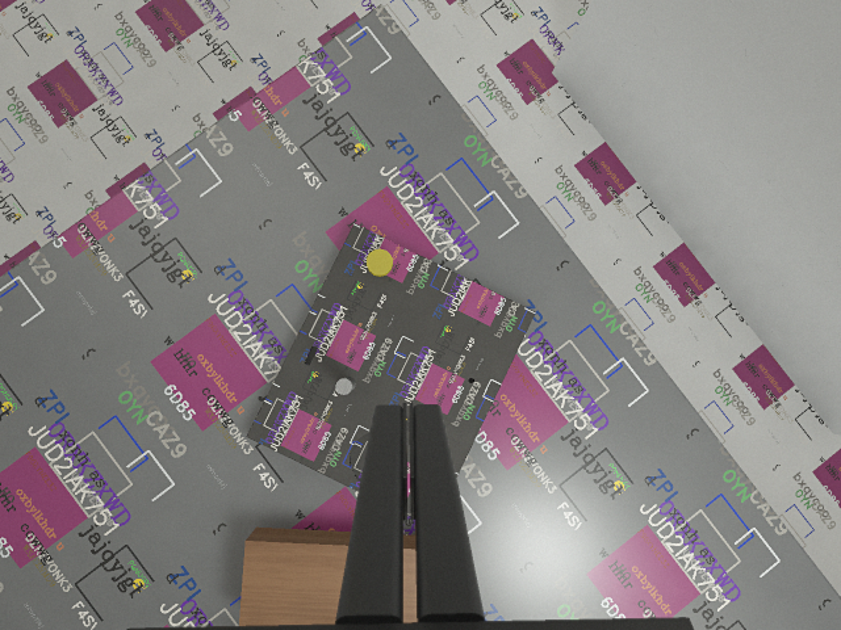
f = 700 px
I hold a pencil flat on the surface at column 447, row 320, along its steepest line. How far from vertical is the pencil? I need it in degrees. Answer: ~90°
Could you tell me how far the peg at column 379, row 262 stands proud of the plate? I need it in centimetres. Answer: ~0.9 cm
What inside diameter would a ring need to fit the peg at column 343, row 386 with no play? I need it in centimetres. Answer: ~1.0 cm
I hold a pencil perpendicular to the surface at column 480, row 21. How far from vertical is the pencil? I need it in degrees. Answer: ~0°
